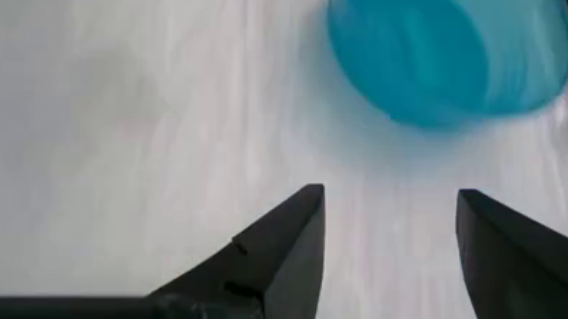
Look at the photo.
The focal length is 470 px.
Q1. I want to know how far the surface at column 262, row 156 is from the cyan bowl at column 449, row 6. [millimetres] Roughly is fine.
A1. 152 mm

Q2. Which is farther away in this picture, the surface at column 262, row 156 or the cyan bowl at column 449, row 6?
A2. the cyan bowl at column 449, row 6

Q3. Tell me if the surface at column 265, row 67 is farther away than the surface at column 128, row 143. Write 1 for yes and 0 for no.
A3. 1

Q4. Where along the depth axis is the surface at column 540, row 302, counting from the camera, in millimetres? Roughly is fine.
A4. 65 mm

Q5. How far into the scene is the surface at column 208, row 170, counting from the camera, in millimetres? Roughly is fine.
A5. 201 mm

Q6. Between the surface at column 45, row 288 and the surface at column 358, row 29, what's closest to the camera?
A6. the surface at column 45, row 288

